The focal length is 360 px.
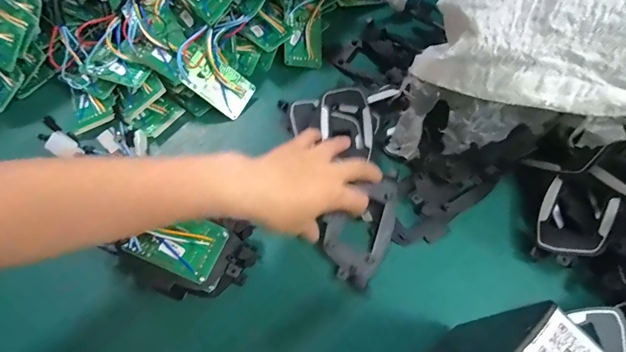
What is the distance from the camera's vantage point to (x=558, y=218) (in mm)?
359

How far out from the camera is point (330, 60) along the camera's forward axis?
467 millimetres

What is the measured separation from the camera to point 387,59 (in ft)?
1.519

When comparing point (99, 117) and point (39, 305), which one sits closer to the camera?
point (39, 305)

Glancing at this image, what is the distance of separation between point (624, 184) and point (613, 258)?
0.073 m

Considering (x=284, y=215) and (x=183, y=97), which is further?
(x=183, y=97)

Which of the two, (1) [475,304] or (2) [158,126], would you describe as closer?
(1) [475,304]

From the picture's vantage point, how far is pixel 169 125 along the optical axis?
0.405 metres

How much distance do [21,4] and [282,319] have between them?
423mm

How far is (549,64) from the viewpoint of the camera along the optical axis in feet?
0.907

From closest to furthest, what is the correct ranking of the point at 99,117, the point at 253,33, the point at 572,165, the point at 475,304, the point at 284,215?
the point at 284,215, the point at 475,304, the point at 572,165, the point at 99,117, the point at 253,33

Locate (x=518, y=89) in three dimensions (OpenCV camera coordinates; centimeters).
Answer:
(16.4, -6.9, 28.8)

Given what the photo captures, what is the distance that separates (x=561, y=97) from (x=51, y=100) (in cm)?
51.1

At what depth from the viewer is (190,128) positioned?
41.0cm

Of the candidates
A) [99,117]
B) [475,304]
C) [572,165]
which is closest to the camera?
[475,304]

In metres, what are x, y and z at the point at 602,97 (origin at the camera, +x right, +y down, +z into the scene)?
(0.217, -0.059, 0.271)

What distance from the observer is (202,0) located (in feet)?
1.301

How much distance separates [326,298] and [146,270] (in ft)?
0.536

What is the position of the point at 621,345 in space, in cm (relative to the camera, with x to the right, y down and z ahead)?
(25.5, 14.0, 30.0)

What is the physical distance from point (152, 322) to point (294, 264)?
0.132 meters

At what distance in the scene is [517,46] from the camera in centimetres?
27.6

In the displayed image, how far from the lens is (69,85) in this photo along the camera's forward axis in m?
0.408

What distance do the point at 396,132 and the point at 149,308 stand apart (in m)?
0.276
